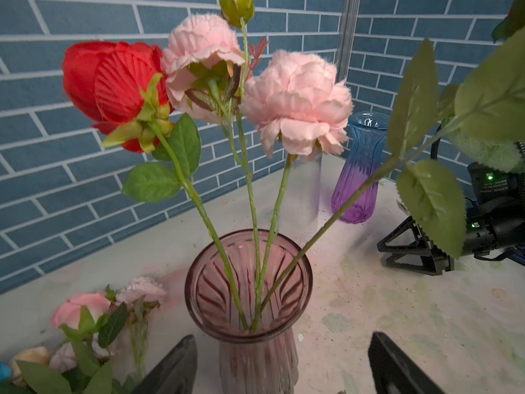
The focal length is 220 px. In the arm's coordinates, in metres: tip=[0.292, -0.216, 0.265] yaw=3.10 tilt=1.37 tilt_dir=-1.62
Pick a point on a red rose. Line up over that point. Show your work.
Red rose: at (108, 70)
Spot straight below the gripper: below the picture
Error right in the picture ~ -0.133 m
Error up in the picture ~ 0.147 m
Picture right, in the arm's axes = (cos(yaw), sin(yaw)) = (cos(3.10), sin(3.10)) = (-0.999, 0.042)
Picture up, in the arm's axes = (-sin(yaw), cos(yaw)) = (-0.042, -0.999)
Move = error right * picture right + error up * picture up = -0.133 * (-0.999, 0.042) + 0.147 * (-0.042, -0.999) = (0.127, -0.152) m
Goal = tip + move = (0.292, -0.216) + (0.127, -0.152) = (0.419, -0.368) m
Distance to move = sqrt(0.127**2 + (-0.152)**2) = 0.198 m
Lined up already (within 0.02 m)? 0.198 >= 0.02, so no
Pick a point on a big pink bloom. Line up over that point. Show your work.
Big pink bloom: at (202, 41)
Spot straight below the gripper: below the picture
Error right in the picture ~ -0.061 m
Error up in the picture ~ 0.152 m
Picture right, in the arm's axes = (cos(yaw), sin(yaw)) = (cos(3.10), sin(3.10)) = (-0.999, 0.042)
Picture up, in the arm's axes = (-sin(yaw), cos(yaw)) = (-0.042, -0.999)
Move = error right * picture right + error up * picture up = -0.061 * (-0.999, 0.042) + 0.152 * (-0.042, -0.999) = (0.055, -0.154) m
Goal = tip + move = (0.292, -0.216) + (0.055, -0.154) = (0.347, -0.370) m
Distance to move = sqrt(0.055**2 + (-0.154)**2) = 0.164 m
Lined up already (within 0.02 m)? 0.164 >= 0.02, so no
